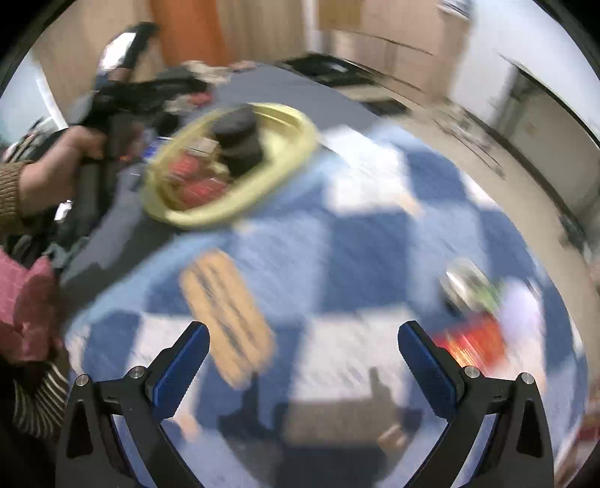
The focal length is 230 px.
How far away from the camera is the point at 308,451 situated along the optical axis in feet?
0.56

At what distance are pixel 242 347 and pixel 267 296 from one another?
2.43 inches

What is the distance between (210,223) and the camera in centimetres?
29.3

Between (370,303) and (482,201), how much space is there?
253 millimetres

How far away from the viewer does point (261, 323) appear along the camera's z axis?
0.784 feet

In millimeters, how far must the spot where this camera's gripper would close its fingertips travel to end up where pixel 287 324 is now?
112

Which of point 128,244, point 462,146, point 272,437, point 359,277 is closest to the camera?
point 272,437

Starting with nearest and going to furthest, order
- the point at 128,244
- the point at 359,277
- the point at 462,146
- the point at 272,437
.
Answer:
the point at 272,437 → the point at 359,277 → the point at 128,244 → the point at 462,146

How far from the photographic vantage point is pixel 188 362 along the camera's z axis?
3.35 inches

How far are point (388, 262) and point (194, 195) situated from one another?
0.886 feet

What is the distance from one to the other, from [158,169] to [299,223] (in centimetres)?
25.7

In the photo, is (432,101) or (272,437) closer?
(272,437)

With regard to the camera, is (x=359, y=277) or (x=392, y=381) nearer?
(x=392, y=381)

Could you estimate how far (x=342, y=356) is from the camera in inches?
8.40

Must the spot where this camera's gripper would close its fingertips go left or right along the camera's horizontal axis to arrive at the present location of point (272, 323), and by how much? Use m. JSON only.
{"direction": "left", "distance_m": 0.030}

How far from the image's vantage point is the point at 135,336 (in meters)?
0.24

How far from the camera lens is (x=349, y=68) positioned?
1380 mm

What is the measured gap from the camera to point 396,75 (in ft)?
4.18

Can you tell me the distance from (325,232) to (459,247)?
0.571ft

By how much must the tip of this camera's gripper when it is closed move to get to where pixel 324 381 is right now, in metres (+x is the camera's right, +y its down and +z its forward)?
(0.022, 0.082, 0.074)

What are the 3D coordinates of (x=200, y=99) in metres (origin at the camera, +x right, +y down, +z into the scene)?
(-0.283, -0.453, 0.515)

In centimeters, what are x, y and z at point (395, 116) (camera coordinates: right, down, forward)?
(61.5, -91.2, 122.3)

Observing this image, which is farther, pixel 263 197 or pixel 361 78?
pixel 361 78

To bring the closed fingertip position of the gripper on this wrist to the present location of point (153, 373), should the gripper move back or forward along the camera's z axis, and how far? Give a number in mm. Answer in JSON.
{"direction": "back", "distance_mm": 63}

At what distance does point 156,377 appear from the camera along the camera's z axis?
0.06m

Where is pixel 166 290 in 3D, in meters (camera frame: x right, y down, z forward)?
(-0.171, 0.041, 0.266)

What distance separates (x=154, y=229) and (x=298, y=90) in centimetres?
47.2
